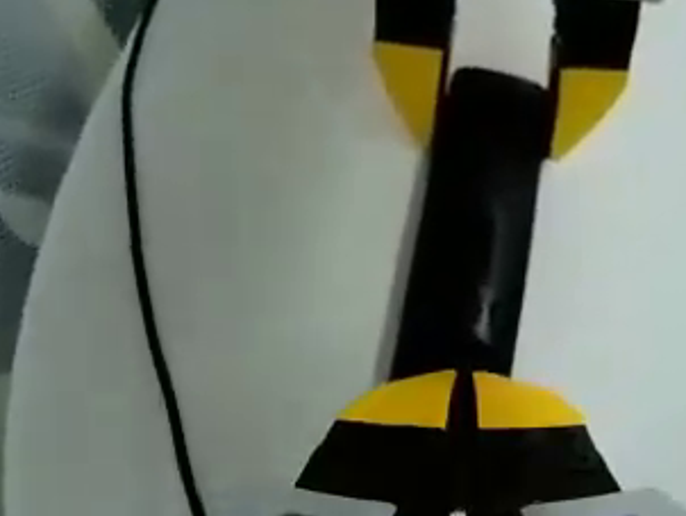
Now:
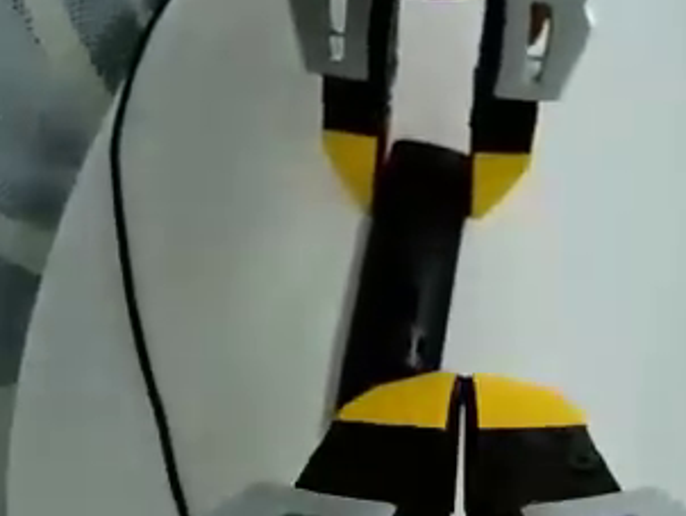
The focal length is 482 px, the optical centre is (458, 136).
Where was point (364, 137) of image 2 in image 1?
[427, 50]
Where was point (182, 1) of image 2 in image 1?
out of view
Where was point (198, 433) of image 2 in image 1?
[218, 425]
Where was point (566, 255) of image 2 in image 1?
[654, 205]
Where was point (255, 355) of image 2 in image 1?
[288, 330]
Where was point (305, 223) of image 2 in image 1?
[350, 170]
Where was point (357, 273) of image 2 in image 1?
[414, 228]
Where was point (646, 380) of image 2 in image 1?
out of view
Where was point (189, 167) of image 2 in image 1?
[213, 110]
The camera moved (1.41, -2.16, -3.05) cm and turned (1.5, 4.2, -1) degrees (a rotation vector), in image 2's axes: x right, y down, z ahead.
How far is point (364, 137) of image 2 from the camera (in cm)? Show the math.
Same point in image 1: (427, 50)
Lens distortion: small
Corrected for the turn = (427, 50) rotated by (-1.5, -4.2, 1) degrees = (393, 62)
Parallax in y = 62 - 137 = -75 px
Pixels from centre = 62 - 136 = -74 px
Depth = (focal length * move down - pixels from centre * move ahead) / parallax = (482 * (-2.16) - (-74) * (-3.05)) / (-75) = (-1041.12 - 225.7) / (-75) = -1266.82 / (-75) = 16.9 cm
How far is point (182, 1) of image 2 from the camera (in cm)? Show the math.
Same point in image 1: out of view, so can't triangulate
Depth ≈ 23.3 cm
